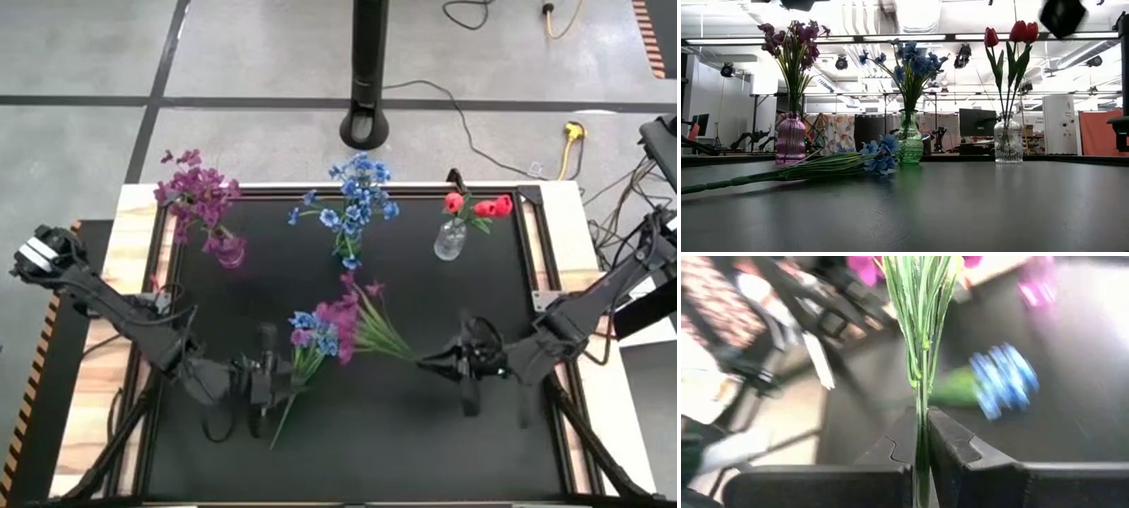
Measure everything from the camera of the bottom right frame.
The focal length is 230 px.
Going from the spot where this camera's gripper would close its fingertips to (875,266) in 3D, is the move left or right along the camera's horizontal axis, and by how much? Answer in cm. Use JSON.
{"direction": "left", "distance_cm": 4.7}

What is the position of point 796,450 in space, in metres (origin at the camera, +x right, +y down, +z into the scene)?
(-0.223, 0.149, 0.471)

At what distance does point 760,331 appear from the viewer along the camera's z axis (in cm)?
317.8

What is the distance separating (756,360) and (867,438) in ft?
10.560

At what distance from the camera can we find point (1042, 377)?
1.190 ft

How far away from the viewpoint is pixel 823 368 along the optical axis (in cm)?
62.4

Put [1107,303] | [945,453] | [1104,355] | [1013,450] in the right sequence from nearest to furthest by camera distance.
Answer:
[945,453] < [1013,450] < [1104,355] < [1107,303]

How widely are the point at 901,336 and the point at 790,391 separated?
365mm

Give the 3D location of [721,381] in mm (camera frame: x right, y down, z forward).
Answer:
(-1874, 23, 2316)

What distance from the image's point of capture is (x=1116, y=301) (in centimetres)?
41.9

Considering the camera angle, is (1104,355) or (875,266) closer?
(875,266)

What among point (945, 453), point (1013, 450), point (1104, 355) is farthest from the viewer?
point (1104, 355)

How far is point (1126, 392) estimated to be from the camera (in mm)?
297

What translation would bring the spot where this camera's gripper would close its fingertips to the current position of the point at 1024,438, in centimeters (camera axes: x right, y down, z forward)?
(15.3, 6.1, 19.7)

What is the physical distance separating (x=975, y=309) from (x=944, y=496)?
59.7 cm

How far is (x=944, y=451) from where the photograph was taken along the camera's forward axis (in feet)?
0.241

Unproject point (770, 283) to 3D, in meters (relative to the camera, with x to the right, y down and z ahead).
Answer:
(-0.315, -0.228, 0.532)

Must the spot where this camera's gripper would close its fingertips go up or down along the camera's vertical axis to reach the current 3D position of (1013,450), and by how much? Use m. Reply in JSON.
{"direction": "down", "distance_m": 0.076}

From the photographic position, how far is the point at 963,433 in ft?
0.251

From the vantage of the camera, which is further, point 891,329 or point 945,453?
point 891,329

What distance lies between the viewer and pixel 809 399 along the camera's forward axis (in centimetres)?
59.8

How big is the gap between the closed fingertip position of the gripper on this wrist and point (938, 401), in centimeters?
31.5

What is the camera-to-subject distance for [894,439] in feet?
0.233

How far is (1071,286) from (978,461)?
0.613m

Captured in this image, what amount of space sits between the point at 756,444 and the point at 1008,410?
55.5 centimetres

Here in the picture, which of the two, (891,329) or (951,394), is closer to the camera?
(951,394)

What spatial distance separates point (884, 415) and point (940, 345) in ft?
0.714
